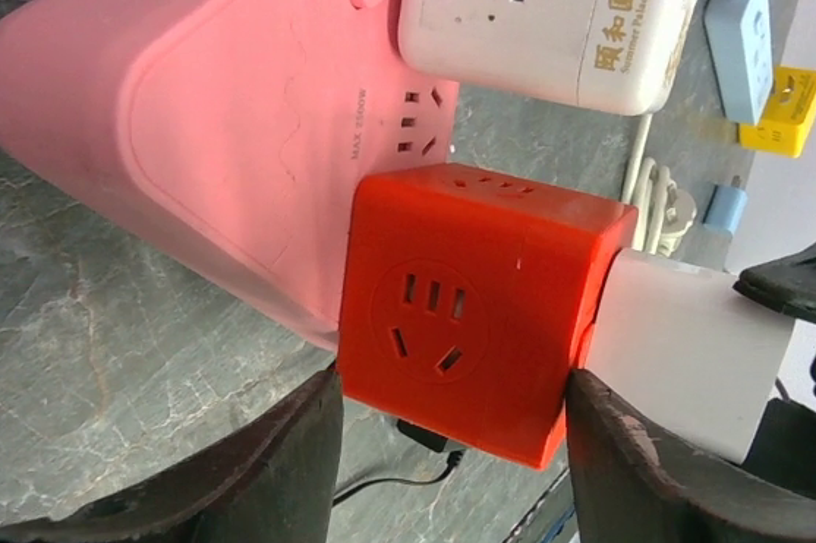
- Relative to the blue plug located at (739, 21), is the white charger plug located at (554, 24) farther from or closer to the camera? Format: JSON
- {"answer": "closer"}
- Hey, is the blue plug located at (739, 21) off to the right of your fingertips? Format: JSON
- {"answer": true}
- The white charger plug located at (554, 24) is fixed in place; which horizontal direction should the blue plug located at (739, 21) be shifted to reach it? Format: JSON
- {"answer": "left"}
